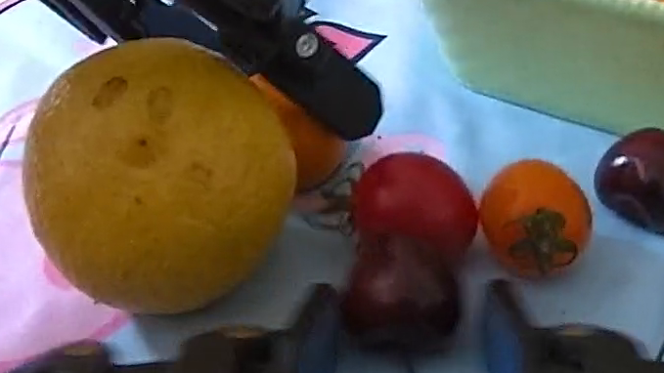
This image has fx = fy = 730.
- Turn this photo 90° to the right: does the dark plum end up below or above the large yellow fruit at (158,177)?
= below
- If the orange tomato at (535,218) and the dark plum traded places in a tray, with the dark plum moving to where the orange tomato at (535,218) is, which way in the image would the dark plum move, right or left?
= right
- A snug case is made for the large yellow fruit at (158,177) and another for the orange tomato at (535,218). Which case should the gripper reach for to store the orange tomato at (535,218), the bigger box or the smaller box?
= the smaller box
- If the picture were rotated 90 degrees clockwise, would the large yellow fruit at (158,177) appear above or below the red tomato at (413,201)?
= above
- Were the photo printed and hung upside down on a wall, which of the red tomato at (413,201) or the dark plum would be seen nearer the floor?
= the red tomato
